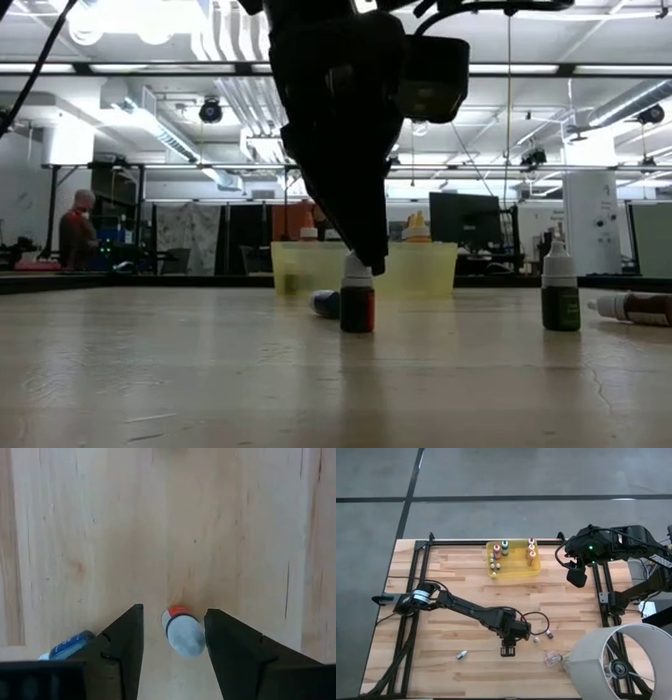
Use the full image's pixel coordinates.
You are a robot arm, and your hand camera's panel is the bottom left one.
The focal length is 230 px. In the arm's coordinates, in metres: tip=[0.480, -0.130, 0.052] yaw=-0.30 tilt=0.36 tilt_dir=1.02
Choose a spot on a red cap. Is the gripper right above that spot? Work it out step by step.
Red cap: at (182, 631)
Where the gripper would land: (176, 614)
Offset right in the image: about 0.002 m
Offset up in the image: about -0.007 m
Image right, in the arm's axes = (cos(yaw), sin(yaw)) = (cos(-0.30), sin(-0.30)) = (0.955, -0.296)
Image up, in the arm's axes = (-sin(yaw), cos(yaw)) = (0.296, 0.955)
Move = offset right * image right + offset up * image up = 0.002 * (0.955, -0.296) + (-0.007) * (0.296, 0.955) = (0.000, -0.007) m
New position = tip + move = (0.480, -0.130) + (0.000, -0.007) = (0.480, -0.137) m
Length of the move = sqrt(0.000^2 + (-0.007)^2) = 0.007 m
Lined up (within 0.02 m)? 0.007 < 0.02, so yes
